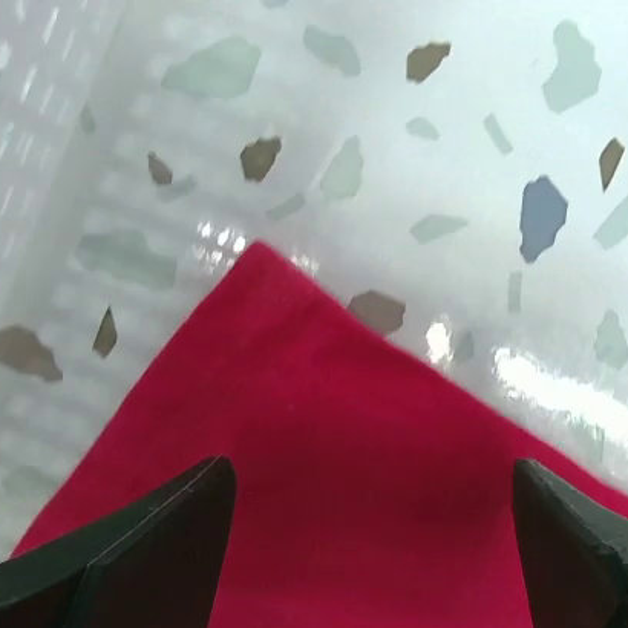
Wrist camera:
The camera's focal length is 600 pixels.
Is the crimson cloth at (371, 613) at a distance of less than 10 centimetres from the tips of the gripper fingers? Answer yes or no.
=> yes
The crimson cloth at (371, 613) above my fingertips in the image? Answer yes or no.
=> no
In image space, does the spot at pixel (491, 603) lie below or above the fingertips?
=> below
